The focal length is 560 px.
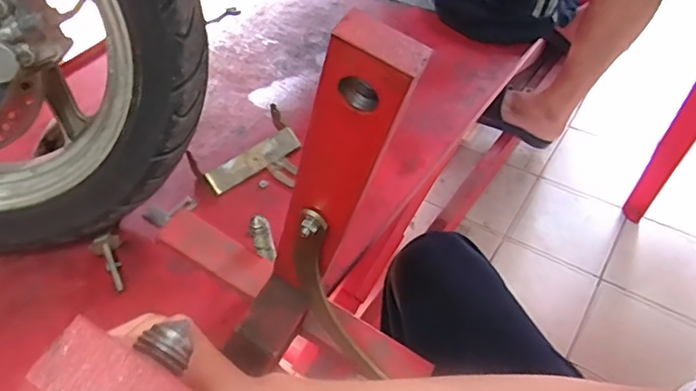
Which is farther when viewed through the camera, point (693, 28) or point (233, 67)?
point (693, 28)

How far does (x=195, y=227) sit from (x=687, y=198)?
1465mm

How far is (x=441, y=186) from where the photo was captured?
1.306 m

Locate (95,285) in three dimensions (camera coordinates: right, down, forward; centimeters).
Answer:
(-28.2, 10.0, 62.2)

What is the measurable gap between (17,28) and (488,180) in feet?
3.273

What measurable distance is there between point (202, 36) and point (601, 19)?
0.880 metres

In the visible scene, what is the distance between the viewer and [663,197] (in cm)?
154.5

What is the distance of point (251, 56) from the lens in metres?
0.880

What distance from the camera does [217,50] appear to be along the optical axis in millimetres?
885

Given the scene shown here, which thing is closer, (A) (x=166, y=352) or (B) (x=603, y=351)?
(A) (x=166, y=352)

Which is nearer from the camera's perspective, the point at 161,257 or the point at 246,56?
the point at 161,257

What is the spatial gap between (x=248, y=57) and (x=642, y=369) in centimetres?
90.6

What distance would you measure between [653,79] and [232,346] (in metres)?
1.313

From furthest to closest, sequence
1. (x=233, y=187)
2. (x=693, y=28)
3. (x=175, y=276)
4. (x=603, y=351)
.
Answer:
(x=693, y=28)
(x=603, y=351)
(x=233, y=187)
(x=175, y=276)

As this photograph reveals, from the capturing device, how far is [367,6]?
994 millimetres

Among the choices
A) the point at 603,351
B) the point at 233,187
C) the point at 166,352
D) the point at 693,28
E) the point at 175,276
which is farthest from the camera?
the point at 693,28

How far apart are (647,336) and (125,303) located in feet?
3.139

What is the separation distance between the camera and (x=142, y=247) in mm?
630

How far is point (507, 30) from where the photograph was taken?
0.860 metres

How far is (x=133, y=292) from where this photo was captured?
601 millimetres

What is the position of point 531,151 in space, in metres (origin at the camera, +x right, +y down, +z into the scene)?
(0.447, -0.109, 1.366)

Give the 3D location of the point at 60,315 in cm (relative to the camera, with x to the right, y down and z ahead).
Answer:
(-30.5, 12.6, 58.9)

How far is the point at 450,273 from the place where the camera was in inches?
22.53
